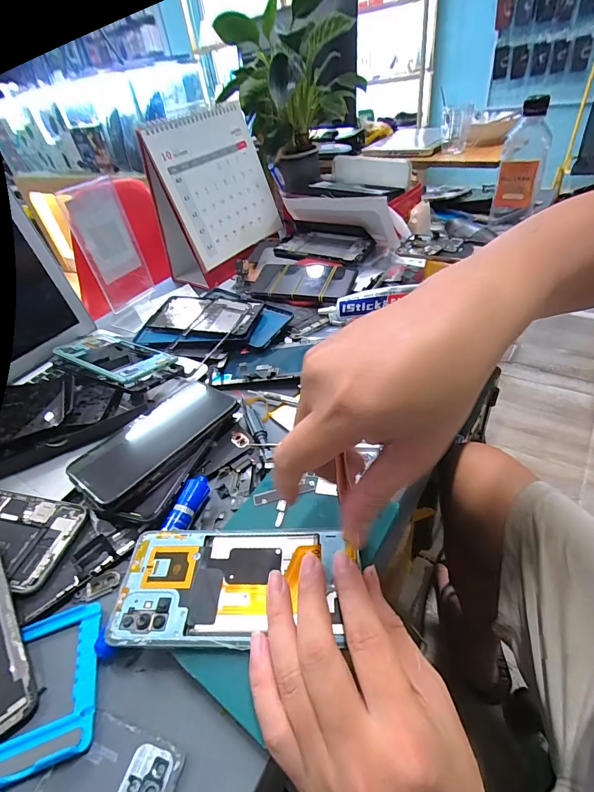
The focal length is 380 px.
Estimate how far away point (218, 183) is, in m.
0.58
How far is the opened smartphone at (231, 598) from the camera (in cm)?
25.0
